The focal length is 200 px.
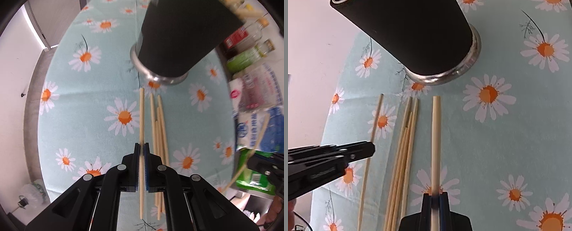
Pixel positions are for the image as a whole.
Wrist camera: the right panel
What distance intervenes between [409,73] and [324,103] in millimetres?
1419

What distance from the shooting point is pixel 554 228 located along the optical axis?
0.15m

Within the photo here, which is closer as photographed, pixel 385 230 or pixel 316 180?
pixel 316 180

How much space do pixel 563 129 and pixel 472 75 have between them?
12.6 centimetres

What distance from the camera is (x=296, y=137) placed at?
1.26 meters

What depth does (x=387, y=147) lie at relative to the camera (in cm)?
27.3

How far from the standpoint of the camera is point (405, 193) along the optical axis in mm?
237

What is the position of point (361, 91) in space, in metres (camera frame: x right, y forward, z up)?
(-0.118, 0.337, 0.044)

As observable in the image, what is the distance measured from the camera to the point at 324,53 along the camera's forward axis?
1.39 metres

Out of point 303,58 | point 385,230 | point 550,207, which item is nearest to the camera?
point 550,207

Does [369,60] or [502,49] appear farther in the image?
[369,60]

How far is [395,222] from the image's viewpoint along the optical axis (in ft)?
0.75

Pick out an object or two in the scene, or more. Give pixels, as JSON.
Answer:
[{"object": "paler chopstick", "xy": [435, 143]}]

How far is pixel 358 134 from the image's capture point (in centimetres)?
30.9

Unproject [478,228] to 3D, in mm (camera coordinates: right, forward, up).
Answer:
(53, 185, -119)

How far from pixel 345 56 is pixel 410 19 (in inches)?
64.05

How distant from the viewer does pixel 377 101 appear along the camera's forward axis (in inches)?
12.17

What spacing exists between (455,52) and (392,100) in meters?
0.12
